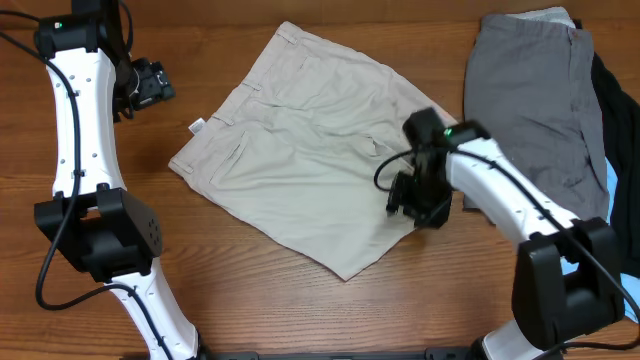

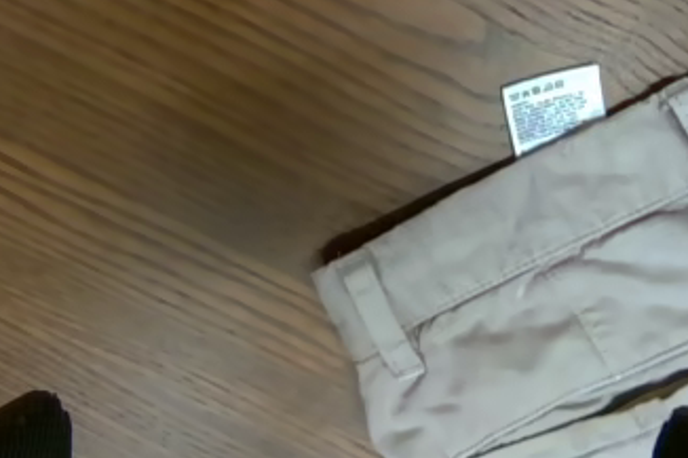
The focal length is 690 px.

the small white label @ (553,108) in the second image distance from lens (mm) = 258
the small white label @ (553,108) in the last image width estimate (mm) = 23
